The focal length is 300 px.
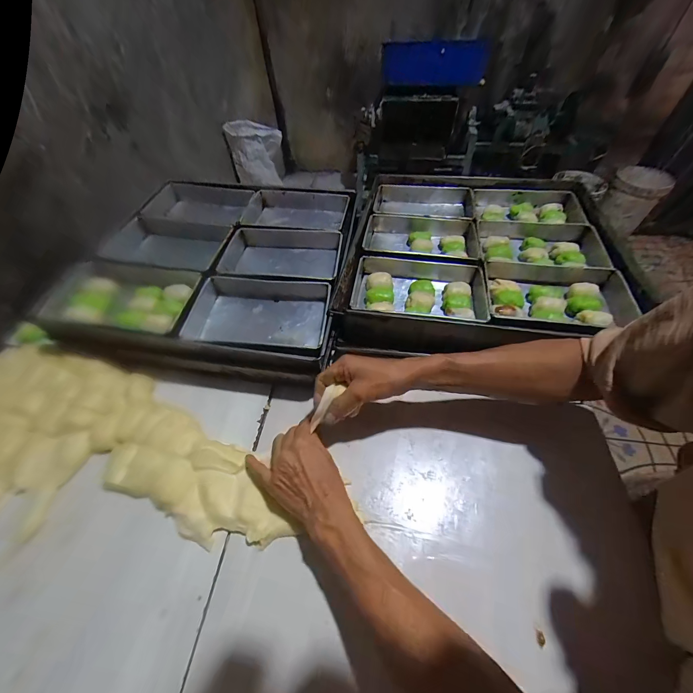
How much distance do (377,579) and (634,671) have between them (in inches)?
10.62

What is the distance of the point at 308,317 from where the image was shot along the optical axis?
53.2 cm

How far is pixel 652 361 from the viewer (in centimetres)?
28.4

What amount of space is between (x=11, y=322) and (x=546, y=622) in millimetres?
1306

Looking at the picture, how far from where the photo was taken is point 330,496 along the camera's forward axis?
329 mm

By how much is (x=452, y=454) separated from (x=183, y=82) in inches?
39.16

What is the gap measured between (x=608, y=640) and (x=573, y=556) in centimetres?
7.1

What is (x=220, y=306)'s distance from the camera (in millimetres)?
527

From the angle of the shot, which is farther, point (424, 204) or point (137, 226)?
point (424, 204)

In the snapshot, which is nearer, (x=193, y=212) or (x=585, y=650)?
(x=585, y=650)

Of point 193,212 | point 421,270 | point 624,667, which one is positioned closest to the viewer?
point 624,667

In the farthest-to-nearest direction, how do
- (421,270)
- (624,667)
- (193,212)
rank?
(193,212)
(421,270)
(624,667)

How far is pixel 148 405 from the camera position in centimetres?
46.0

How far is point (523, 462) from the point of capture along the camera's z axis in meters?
0.41

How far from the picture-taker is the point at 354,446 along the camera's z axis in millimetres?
433

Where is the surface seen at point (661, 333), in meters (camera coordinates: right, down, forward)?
(0.287, -0.012, 0.276)

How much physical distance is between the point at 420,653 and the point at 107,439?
45.6 cm

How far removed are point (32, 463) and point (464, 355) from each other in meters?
0.59

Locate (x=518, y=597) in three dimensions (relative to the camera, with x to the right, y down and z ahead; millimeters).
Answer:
(195, 284, 344)

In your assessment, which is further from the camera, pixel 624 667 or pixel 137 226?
pixel 137 226

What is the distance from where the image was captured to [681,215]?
55.2 cm

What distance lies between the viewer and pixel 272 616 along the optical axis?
335 mm

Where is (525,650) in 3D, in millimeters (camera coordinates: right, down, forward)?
(187, 317, 316)
